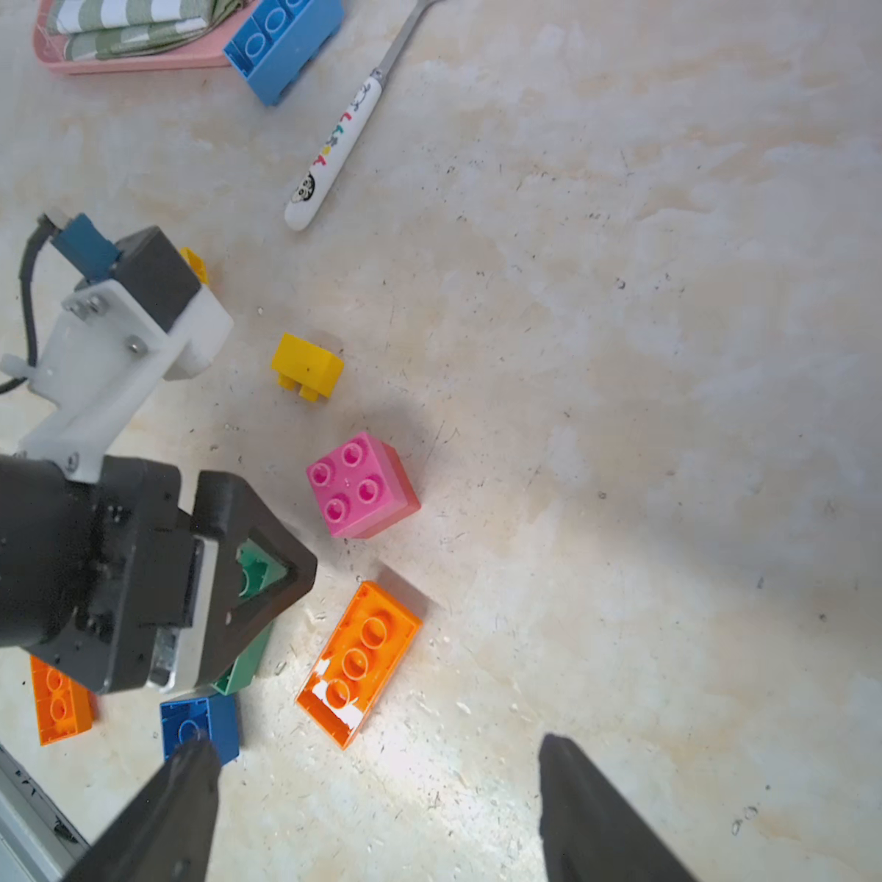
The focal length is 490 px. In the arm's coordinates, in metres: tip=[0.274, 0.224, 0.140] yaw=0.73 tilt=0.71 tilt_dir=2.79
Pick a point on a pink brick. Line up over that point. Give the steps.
Pink brick: at (357, 479)
Going straight down, the gripper lands at: (495, 641)
Error right in the picture ≈ -0.049 m
Error up in the picture ≈ 0.062 m
Picture right, in the arm's axes = (cos(yaw), sin(yaw)) = (cos(0.73), sin(0.73)) = (0.745, 0.667)
Picture up, in the arm's axes = (-sin(yaw), cos(yaw)) = (-0.667, 0.745)
Move = error right × picture right + error up × picture up = -0.049 × (0.745, 0.667) + 0.062 × (-0.667, 0.745) = (-0.078, 0.014) m
New position = tip + move = (0.274, 0.224) + (-0.078, 0.014) = (0.196, 0.238) m
Length of the move = √((-0.078)² + 0.014²) = 0.079 m
Already lined up (within 0.02 m)? 0.079 ≥ 0.02, so no
